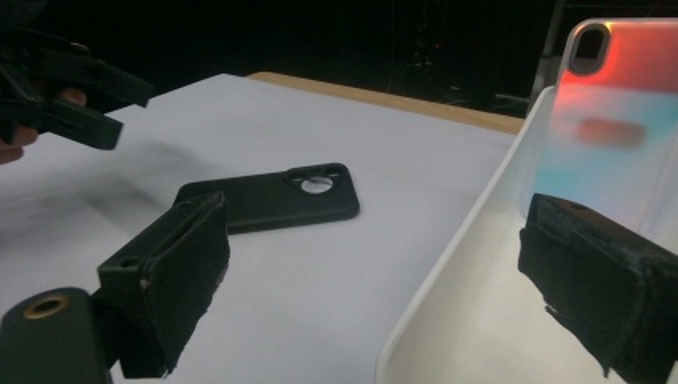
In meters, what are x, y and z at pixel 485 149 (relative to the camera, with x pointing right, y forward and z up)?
(0.160, 0.377, 0.045)

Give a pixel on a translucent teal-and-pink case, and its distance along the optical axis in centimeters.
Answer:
(613,112), 24.4 centimeters

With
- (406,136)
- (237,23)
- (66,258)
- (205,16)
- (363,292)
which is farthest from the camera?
(237,23)

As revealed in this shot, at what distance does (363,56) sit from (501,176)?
150.6cm

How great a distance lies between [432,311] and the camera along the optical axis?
0.125 m

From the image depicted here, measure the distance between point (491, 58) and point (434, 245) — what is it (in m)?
1.658

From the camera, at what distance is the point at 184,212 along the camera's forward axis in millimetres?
85

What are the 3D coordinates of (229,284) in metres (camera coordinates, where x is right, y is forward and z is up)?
(-0.076, 0.243, -0.065)

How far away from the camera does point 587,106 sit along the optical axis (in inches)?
9.79

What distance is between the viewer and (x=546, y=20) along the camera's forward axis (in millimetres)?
1492

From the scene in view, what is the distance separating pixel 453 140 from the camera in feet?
1.313

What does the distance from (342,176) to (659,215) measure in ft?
0.791

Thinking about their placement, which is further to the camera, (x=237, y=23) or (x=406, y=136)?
(x=237, y=23)

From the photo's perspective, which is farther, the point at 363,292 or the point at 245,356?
the point at 363,292

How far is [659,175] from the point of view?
245 mm

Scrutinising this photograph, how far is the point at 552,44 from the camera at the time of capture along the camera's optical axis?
4.661 ft

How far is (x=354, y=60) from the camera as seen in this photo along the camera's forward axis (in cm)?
156.7

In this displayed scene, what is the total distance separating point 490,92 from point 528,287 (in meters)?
1.676
